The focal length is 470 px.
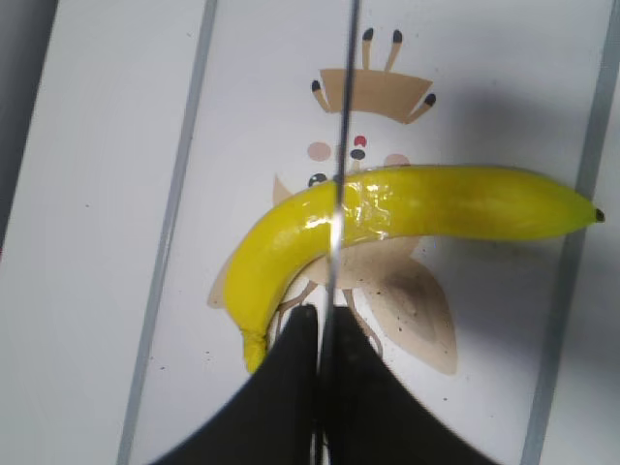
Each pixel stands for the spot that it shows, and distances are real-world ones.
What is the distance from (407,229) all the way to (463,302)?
52 mm

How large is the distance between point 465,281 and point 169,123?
0.191 meters

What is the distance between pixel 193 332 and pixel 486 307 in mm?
161

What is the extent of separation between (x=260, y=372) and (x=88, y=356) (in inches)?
10.20

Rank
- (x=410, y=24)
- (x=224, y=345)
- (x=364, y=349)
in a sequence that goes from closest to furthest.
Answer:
1. (x=364, y=349)
2. (x=410, y=24)
3. (x=224, y=345)

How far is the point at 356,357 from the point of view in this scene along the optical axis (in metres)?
0.091

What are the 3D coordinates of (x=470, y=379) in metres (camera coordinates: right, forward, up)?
(0.076, 0.232, -0.078)

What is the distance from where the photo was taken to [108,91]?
0.300 meters

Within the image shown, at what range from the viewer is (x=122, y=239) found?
295 millimetres

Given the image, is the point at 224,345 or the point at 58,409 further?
the point at 58,409

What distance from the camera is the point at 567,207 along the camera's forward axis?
20.4 centimetres

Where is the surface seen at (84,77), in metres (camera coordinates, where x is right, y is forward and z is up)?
(-0.145, 0.305, 0.089)

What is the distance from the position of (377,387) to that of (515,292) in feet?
0.558

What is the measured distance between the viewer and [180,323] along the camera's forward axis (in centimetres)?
27.8

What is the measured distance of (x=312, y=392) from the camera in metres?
0.095

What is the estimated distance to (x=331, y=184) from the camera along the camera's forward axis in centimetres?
23.2

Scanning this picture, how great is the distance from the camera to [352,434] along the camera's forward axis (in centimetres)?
6.8

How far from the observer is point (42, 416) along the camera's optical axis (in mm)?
312

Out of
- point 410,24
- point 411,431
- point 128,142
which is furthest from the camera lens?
point 128,142

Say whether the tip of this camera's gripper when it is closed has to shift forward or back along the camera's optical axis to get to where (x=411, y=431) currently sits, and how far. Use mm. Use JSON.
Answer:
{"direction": "back", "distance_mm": 52}

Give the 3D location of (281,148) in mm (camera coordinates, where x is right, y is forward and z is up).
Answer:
(-18, 263, 39)

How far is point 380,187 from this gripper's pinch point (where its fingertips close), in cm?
11.0

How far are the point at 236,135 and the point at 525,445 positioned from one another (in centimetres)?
21.5

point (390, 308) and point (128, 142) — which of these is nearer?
point (390, 308)

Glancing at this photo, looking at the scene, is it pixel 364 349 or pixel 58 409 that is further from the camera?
pixel 58 409

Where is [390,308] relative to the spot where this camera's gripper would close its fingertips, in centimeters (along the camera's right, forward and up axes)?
(3.8, 12.3, -1.4)

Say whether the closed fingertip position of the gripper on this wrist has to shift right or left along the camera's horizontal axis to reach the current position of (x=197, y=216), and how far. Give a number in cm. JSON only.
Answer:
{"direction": "left", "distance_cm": 7.0}
